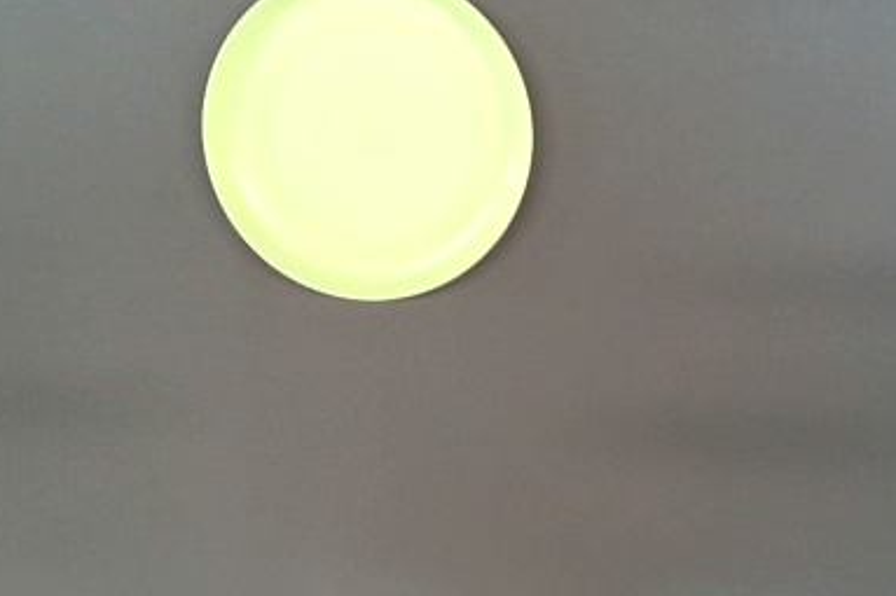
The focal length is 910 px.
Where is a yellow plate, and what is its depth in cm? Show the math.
Position in the image: (363, 115)
Opposite edges: (202, 130), (532, 130)
Size in the image = 532 - 202 = 330 px
True size ~ 18.5 cm
Depth = focal length * true size / size in the image = 910 * 18.5 / 330 = 51.0 cm
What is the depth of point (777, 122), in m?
0.522
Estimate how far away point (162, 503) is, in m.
0.605
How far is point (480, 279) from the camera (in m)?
0.553
